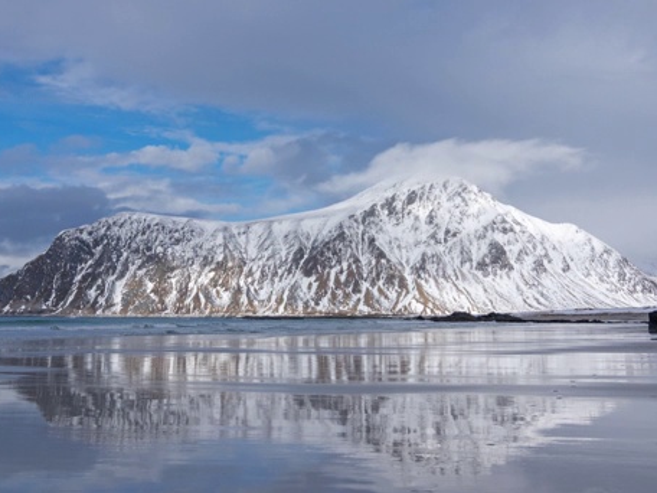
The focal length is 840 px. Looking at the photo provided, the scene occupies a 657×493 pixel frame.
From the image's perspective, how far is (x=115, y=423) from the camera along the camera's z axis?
634 inches

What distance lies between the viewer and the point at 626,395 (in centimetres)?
2121

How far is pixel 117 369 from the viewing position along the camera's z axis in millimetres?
31201

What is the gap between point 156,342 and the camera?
59031mm

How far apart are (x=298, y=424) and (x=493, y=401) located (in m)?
5.92

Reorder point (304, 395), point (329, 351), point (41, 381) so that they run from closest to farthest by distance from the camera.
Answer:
1. point (304, 395)
2. point (41, 381)
3. point (329, 351)

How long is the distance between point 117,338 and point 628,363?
45530 mm

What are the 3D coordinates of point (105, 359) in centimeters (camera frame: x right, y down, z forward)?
(-999, 508, 3786)

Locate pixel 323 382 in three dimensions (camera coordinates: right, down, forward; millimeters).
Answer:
(-152, 4146, 25604)

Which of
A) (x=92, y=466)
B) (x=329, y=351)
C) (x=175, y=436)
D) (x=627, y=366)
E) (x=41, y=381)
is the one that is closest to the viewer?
(x=92, y=466)

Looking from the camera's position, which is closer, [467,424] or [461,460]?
[461,460]

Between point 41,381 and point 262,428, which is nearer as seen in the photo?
point 262,428

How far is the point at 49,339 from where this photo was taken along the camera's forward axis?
65.3 meters

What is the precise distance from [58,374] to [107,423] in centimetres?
1376

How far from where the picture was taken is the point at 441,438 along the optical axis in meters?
14.2

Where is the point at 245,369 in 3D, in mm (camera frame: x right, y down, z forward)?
(-3082, 4587, 31332)

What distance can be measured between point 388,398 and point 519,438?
695 cm

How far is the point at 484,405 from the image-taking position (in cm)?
1903

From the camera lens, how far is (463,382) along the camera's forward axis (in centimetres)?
2532

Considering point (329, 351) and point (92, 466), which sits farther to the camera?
point (329, 351)

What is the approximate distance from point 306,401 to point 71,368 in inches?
586

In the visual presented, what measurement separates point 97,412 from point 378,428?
20.3 ft

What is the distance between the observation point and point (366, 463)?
39.1ft
